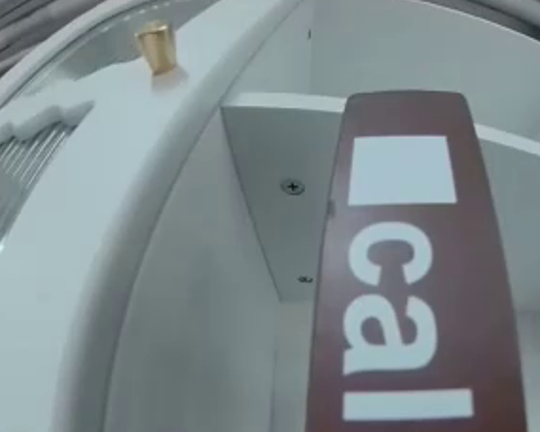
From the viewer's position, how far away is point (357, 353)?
5.7 cm

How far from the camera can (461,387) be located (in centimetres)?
4.3

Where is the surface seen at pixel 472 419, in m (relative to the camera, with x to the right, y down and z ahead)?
(0.039, 0.041, 0.038)

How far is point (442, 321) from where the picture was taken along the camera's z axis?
2.12 inches

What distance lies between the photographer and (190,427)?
11.4cm

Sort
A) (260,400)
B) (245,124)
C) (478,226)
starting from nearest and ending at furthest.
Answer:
(478,226)
(245,124)
(260,400)

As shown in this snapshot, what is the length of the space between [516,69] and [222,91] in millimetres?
420

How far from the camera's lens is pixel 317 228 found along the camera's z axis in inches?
8.54

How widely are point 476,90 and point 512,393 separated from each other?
470 millimetres

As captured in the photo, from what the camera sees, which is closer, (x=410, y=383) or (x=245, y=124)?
(x=410, y=383)

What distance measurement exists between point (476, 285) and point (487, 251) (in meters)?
0.011

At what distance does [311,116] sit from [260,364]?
20.5 centimetres

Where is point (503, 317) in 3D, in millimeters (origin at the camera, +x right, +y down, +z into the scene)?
(53, 21, 48)

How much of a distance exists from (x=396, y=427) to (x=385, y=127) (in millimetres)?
99

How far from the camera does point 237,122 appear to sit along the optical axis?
0.530ft

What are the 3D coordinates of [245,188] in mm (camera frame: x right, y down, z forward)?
(-16, -17, 199)

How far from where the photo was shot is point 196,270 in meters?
0.139

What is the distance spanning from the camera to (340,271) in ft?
0.236

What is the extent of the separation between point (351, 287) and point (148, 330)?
2.89 inches

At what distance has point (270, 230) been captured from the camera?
230 mm

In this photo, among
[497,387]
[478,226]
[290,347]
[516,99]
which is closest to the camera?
[497,387]

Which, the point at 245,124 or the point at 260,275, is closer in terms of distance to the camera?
the point at 245,124

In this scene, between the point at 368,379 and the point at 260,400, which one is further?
the point at 260,400
